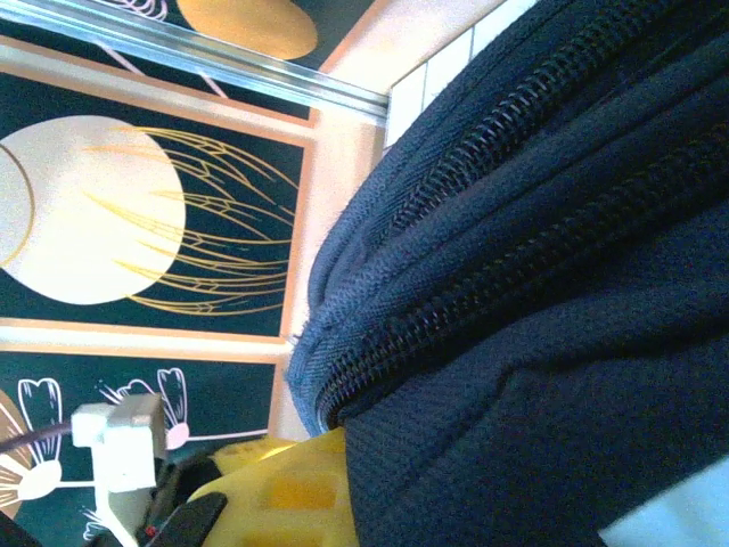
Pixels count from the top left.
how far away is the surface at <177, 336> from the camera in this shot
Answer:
Roughly 65.6 cm from the viewpoint.
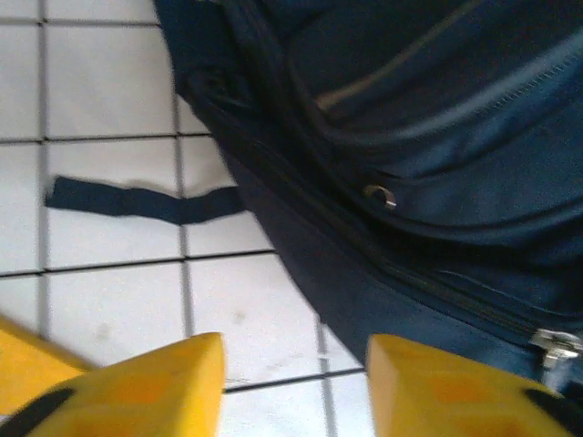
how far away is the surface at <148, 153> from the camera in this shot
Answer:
Roughly 28.4 cm from the viewpoint.
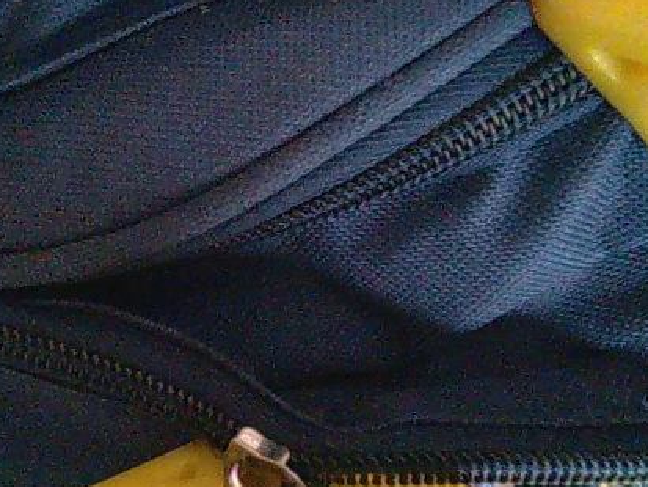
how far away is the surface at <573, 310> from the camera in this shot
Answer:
Roughly 10.1 cm from the viewpoint.
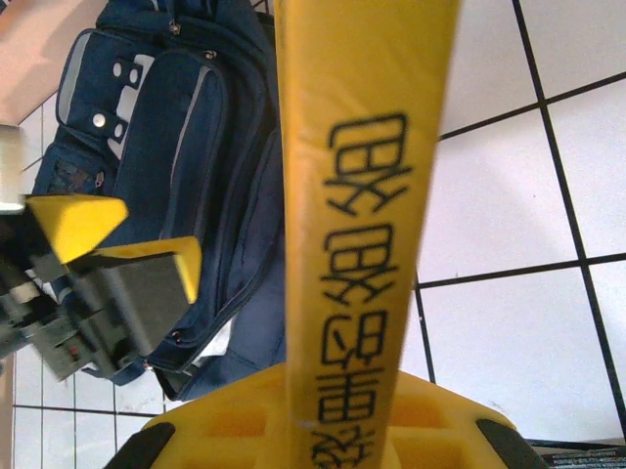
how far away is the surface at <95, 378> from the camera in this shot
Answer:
Roughly 49.7 cm from the viewpoint.
